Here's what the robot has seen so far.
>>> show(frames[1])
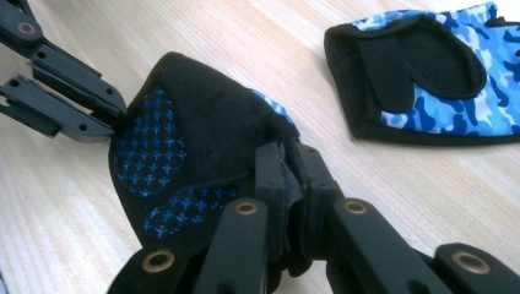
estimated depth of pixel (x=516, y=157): 0.129 meters
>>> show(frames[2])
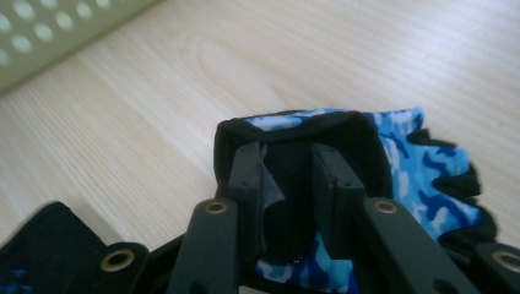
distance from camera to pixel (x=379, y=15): 0.199 meters
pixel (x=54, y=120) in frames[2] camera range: 0.169 meters
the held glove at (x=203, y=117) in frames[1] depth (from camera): 0.098 meters
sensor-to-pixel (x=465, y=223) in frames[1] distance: 0.117 meters
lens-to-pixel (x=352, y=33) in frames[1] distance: 0.142 meters
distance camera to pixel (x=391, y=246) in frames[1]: 0.054 meters
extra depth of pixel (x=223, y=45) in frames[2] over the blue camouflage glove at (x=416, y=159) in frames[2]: 0.089 meters
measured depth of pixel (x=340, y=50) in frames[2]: 0.183 meters
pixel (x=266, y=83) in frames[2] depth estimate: 0.173 meters
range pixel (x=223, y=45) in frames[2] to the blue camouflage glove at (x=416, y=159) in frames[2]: 0.148 meters
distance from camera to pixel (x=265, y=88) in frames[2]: 0.171 meters
